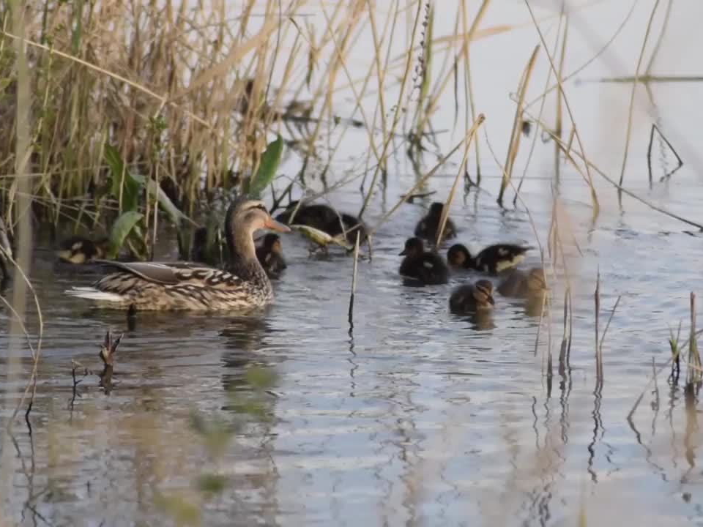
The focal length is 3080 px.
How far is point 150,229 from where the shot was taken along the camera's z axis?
640 inches

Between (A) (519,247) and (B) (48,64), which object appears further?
(A) (519,247)

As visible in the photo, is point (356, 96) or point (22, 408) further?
point (356, 96)

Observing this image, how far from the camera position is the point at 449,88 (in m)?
25.1

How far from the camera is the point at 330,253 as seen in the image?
1639 centimetres

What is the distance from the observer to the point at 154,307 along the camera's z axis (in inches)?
551

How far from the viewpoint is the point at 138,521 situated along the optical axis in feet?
25.2

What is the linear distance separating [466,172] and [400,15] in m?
2.70

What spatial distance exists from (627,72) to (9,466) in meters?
2.12

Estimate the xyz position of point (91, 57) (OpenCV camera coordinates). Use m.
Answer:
(-1.31, -1.04, 15.52)

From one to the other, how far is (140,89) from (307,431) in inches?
228

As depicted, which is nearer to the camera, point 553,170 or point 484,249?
point 484,249

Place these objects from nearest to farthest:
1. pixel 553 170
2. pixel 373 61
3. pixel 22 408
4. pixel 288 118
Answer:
pixel 22 408 < pixel 373 61 < pixel 553 170 < pixel 288 118

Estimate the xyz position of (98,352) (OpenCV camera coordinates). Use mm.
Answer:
(-963, 339, 11735)

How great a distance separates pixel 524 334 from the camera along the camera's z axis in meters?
12.7

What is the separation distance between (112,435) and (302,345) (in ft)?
10.00

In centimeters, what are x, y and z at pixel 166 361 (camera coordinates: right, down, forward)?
(-69, 37, 1151)

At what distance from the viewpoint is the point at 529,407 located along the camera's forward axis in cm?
1014

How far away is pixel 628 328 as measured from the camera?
12772mm

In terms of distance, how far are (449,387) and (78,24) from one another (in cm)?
382

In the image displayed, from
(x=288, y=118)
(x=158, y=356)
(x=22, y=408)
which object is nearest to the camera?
(x=22, y=408)

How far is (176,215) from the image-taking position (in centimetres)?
1537

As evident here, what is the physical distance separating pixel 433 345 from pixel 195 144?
489cm
